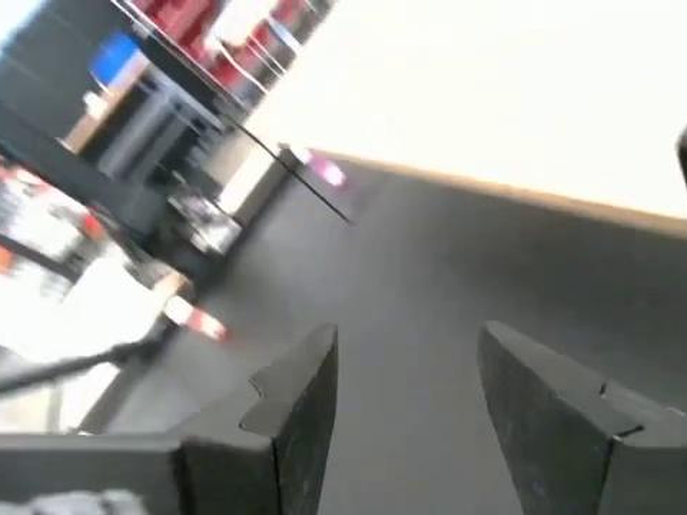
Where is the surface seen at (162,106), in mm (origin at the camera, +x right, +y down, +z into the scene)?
(-1505, -1258, 3906)

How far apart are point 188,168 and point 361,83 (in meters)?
3.98

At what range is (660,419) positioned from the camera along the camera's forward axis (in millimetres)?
59

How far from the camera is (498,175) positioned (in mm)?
174

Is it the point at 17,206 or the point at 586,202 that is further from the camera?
the point at 17,206

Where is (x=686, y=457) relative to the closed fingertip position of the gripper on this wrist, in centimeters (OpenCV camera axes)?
(1.9, 0.1, -6.4)

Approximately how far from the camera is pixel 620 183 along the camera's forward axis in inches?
5.30

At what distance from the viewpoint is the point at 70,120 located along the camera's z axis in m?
3.81

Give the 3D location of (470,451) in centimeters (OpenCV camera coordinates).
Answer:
(7.8, 11.9, 27.9)

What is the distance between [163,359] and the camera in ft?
2.15

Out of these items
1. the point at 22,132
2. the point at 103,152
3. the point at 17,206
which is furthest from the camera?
the point at 103,152

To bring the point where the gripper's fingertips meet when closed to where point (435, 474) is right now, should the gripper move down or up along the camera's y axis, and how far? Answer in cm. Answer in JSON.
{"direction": "down", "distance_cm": 11.7}

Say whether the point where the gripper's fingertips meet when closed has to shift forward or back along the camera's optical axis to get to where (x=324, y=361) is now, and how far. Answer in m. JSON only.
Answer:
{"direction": "back", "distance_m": 0.026}

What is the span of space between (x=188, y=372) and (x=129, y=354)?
0.418ft

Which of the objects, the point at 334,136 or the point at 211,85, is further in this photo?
the point at 211,85

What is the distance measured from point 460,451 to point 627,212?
0.666 feet

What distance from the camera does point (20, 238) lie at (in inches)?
90.49

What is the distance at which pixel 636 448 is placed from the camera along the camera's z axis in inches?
2.06

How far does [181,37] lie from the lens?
3.91 metres

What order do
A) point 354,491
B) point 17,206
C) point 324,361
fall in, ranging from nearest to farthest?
point 324,361
point 354,491
point 17,206

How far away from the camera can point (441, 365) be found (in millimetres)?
328

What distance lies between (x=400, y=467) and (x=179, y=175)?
13.299ft

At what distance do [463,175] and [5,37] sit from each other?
14.793ft

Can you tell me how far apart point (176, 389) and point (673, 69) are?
58.3cm

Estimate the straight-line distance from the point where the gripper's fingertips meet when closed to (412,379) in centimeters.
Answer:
24.4

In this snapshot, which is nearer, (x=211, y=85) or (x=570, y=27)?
(x=570, y=27)

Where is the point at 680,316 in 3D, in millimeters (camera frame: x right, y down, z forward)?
(180, 32, 238)
